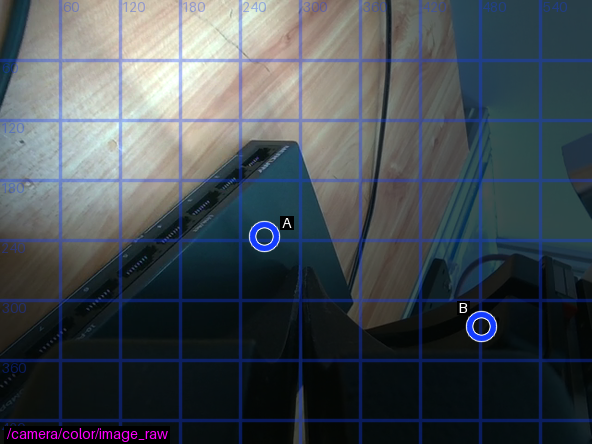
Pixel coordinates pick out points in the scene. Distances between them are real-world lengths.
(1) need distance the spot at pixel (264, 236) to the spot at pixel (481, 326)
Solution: approx. 84mm
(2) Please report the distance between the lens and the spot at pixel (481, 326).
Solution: approx. 128mm
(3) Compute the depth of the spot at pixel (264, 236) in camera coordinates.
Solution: approx. 131mm
